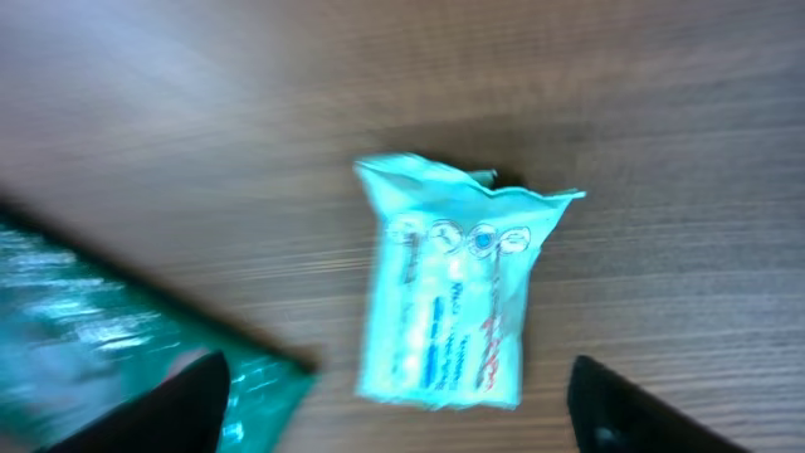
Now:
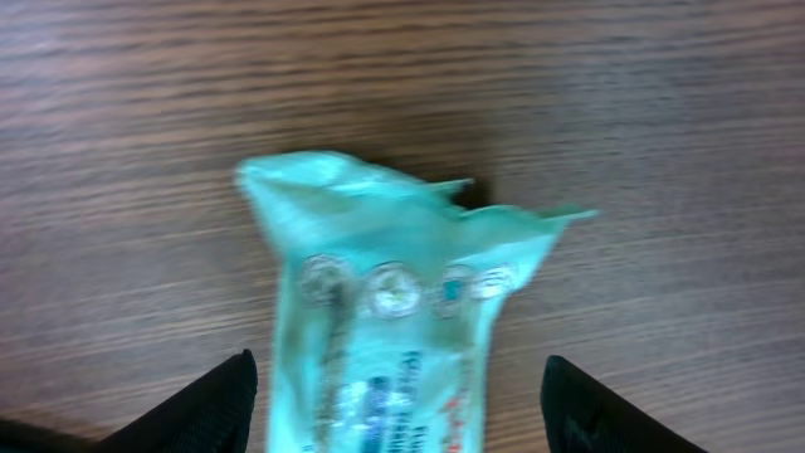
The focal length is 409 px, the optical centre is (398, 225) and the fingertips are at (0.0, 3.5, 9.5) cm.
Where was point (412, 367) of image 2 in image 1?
[454, 293]
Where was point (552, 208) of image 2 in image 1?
[559, 190]
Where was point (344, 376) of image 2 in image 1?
[415, 293]
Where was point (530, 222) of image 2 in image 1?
[538, 199]
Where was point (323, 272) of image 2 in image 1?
[404, 224]
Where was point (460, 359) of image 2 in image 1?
[490, 290]
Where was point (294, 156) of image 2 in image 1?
[391, 156]
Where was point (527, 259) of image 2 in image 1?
[537, 226]
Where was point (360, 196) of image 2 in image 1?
[428, 181]
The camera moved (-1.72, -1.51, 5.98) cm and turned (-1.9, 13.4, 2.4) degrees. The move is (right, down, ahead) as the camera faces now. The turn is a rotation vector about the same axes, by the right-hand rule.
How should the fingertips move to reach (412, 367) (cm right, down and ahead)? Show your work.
In image 1: (454, 293)
Lens distortion: small
Corrected for the turn = (454, 293) rotated by (1.9, -13.4, -2.4) degrees = (360, 278)
Disparity in y = 278 - 367 = -89 px
Pixels from centre = 278 - 225 = 53 px
Depth = (focal length * move down - pixels from centre * move ahead) / disparity = (409 * (-1.51) - 53 * 5.98) / (-89) = (-617.59 - 316.94) / (-89) = -934.53 / (-89) = 10.5 cm
Right of the camera = (x - centre x) * depth / focal length = (412 - 398) * 10.5 / 409 = 0.4 cm
Down from the camera = (y - centre y) * depth / focal length = (367 - 225) * 10.5 / 409 = 3.6 cm
From the fingertips = (right, down, depth) - fingertips = (0.4, 3.6, 10.5) - (0.0, 3.5, 9.5) = (0.4, 0.1, 1.0) cm
Would the fingertips close on that exact spot? maybe
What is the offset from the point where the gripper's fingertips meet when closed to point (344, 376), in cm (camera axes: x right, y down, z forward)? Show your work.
In image 1: (415, 293)
Lens distortion: small
Corrected for the turn = (415, 293) rotated by (1.9, -13.4, -2.4) degrees = (321, 281)
Disparity in y = 281 - 376 = -95 px
Pixels from centre = 281 - 225 = 56 px
Depth = (focal length * move down - pixels from centre * move ahead) / disparity = (409 * (-1.51) - 56 * 5.98) / (-95) = (-617.59 - 334.88) / (-95) = -952.47 / (-95) = 10.0 cm
Right of the camera = (x - centre x) * depth / focal length = (344 - 398) * 10.0 / 409 = -1.3 cm
Down from the camera = (y - centre y) * depth / focal length = (376 - 225) * 10.0 / 409 = 3.7 cm
From the fingertips = (right, down, depth) - fingertips = (-1.3, 3.7, 10.0) - (0.0, 3.5, 9.5) = (-1.3, 0.2, 0.5) cm
Would the fingertips close on that exact spot? yes
